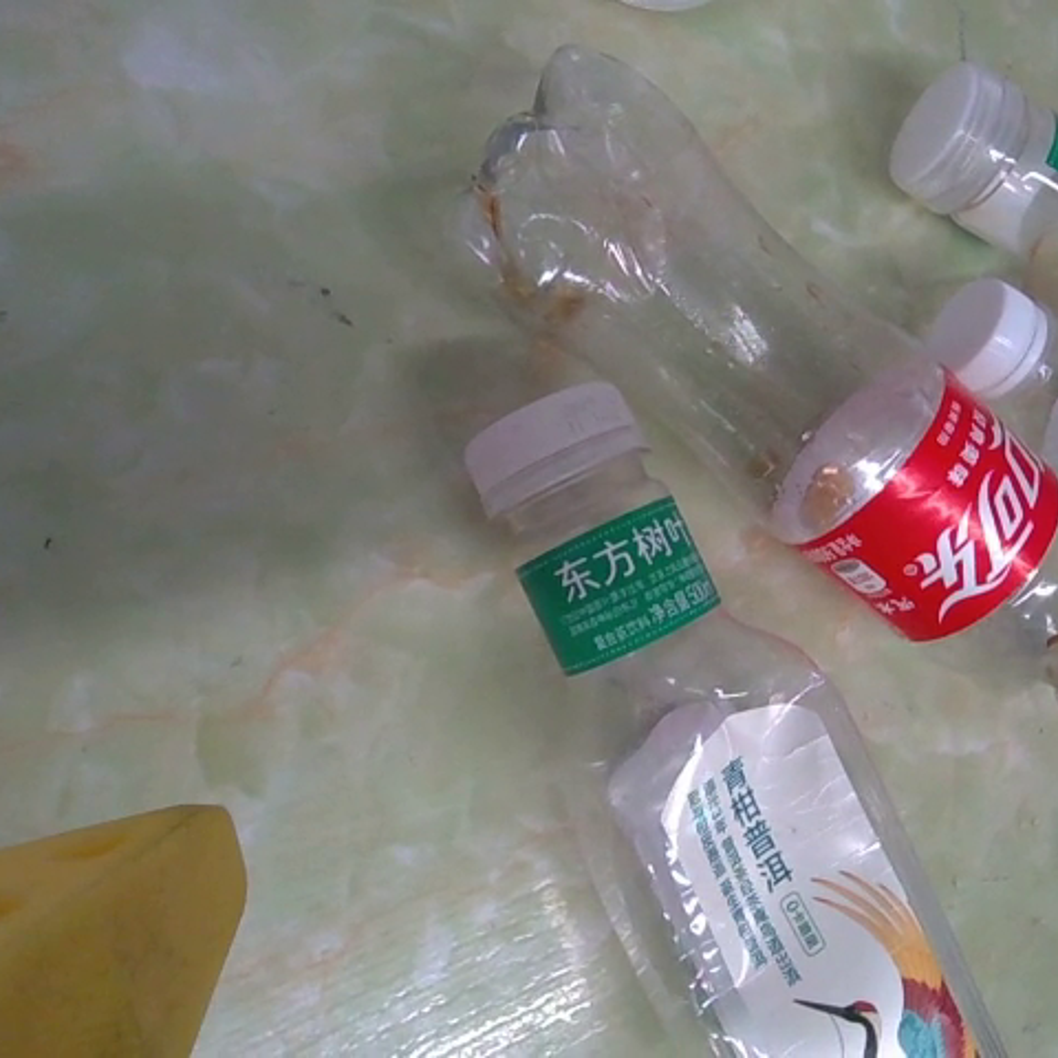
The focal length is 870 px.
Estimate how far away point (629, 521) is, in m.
0.187
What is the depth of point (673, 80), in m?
0.256
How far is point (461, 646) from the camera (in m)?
0.209
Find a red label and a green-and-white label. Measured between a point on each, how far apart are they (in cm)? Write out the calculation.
Red label: at (955, 534), depth ≈ 20.7 cm
Green-and-white label: at (622, 585), depth ≈ 18.4 cm
Offset across the image ≈ 7.9 cm
Depth offset = 20.7 - 18.4 = 2.3 cm
Straight-line distance = sqrt(offset across the image^2 + depth offset^2) = sqrt(7.9^2 + 2.3^2) = 8.2 cm
